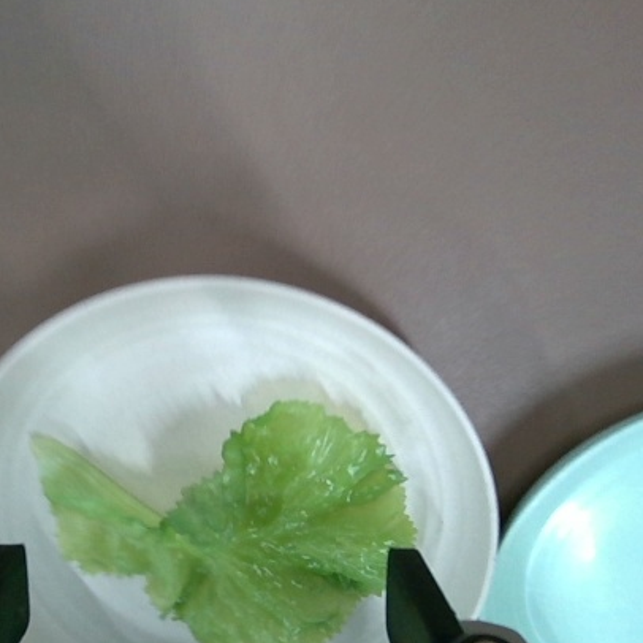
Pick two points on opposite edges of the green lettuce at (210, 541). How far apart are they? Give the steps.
Actual span: about 14.7 cm
Edges: (73, 560), (406, 516)
Span in pixels = sqrt((406 - 73)^2 + (560 - 516)^2) = 336 px
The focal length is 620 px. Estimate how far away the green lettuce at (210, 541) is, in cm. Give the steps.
Distance from the camera = focal length * actual span / span in pixels = 620 * 14.7 / 336 = 27.1 cm
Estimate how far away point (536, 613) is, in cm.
27.3
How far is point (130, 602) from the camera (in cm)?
28.7
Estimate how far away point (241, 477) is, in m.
0.25
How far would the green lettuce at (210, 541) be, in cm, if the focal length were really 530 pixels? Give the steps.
Distance from the camera = focal length * actual span / span in pixels = 530 * 14.7 / 336 = 23.2 cm
